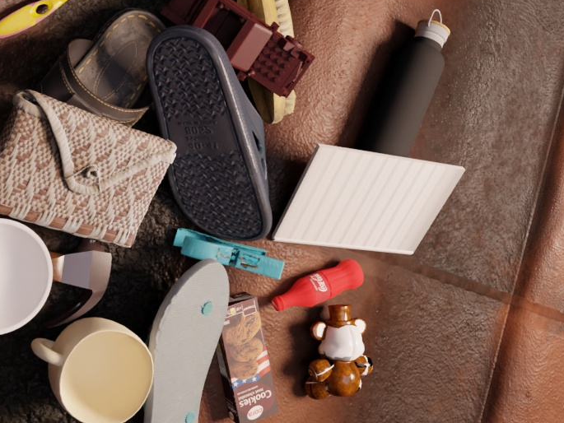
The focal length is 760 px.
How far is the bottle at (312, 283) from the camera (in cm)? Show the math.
Edge pixels: (272, 305), (361, 268)
Actual size across the line of sight ≈ 11.7 cm
Size in pixels = √((361 - 272)² + (305 - 268)²) = 96 px
Depth = focal length · actual size / size in pixels = 760 · 11.7 / 96 = 92.6 cm
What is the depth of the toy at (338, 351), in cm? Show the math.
Edge pixels: (338, 304), (338, 396)
Actual size across the line of sight ≈ 11.3 cm
Size in pixels = 396 - 304 = 92 px
Depth = focal length · actual size / size in pixels = 760 · 11.3 / 92 = 93.3 cm
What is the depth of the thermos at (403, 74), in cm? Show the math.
Edge pixels: (439, 10), (380, 153)
Actual size across the line of sight ≈ 19.6 cm
Size in pixels = √((439 - 380)² + (153 - 10)²) = 155 px
Depth = focal length · actual size / size in pixels = 760 · 19.6 / 155 = 96.1 cm
